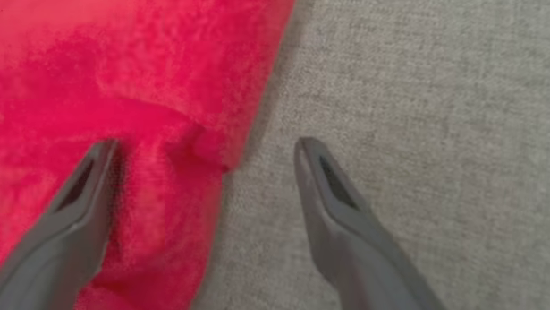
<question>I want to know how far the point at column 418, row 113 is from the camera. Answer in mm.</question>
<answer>Approx. 108mm</answer>
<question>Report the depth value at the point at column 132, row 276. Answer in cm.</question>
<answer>Approx. 10.4cm</answer>
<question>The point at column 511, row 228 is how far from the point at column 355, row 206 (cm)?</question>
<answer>Approx. 3.4cm</answer>
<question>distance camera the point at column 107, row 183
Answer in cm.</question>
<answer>Approx. 9.8cm</answer>
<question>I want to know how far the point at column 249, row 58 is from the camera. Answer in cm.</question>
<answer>Approx. 11.6cm</answer>
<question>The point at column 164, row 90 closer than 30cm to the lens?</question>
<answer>Yes</answer>
